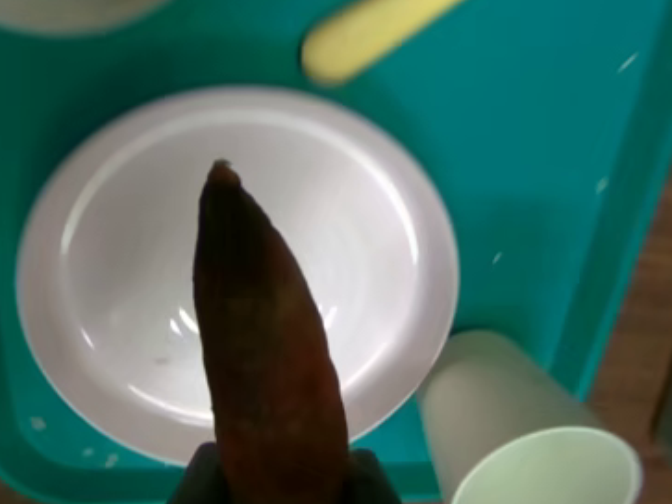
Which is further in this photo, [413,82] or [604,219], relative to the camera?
[604,219]

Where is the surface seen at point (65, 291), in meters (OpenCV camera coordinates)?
(-0.116, 0.017, 0.249)

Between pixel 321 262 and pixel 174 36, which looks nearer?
pixel 174 36

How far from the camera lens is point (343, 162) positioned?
0.805ft

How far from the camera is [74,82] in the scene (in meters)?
0.23

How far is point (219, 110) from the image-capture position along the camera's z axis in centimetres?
22.3

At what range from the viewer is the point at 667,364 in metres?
0.34

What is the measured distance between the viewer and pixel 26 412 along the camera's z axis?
285 mm

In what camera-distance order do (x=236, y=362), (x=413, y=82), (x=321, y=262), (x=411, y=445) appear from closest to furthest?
(x=236, y=362) < (x=413, y=82) < (x=321, y=262) < (x=411, y=445)

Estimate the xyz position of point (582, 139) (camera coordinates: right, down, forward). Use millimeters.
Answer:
(107, -49, 273)

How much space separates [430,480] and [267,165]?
0.21 meters

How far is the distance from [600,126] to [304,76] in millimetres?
132

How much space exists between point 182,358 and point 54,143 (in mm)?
114

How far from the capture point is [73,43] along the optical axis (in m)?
0.22

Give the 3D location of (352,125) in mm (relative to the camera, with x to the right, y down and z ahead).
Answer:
(6, -49, 235)

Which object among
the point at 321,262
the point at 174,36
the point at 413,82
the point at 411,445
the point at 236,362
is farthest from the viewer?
the point at 411,445

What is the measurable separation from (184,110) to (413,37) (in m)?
0.09

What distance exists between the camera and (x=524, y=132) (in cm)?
26.6

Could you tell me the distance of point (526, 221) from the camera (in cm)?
28.5

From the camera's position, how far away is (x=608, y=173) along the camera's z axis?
0.925 feet

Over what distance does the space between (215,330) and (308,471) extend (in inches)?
0.92

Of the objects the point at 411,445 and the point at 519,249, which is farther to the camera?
the point at 411,445

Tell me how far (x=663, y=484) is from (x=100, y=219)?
0.37m
